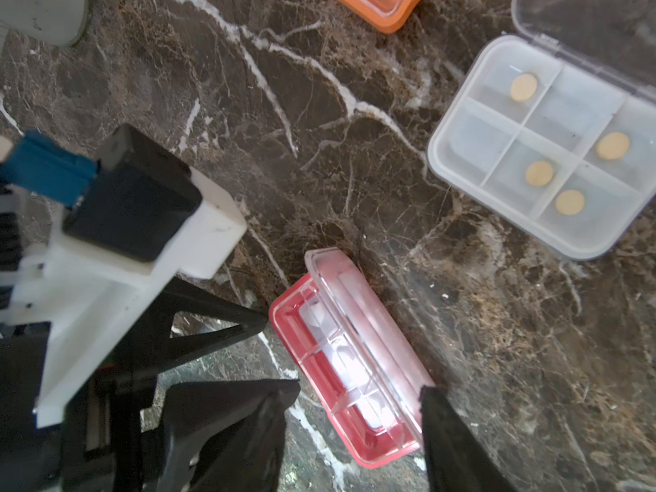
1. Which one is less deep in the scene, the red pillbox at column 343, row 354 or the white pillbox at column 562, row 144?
the white pillbox
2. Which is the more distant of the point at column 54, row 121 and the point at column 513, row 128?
the point at column 54, row 121
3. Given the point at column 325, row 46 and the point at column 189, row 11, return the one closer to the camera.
the point at column 325, row 46
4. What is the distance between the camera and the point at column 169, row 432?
approx. 11.7 centimeters
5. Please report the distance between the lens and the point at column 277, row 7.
approx. 18.5 centimeters
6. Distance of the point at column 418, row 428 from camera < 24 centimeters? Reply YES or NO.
YES
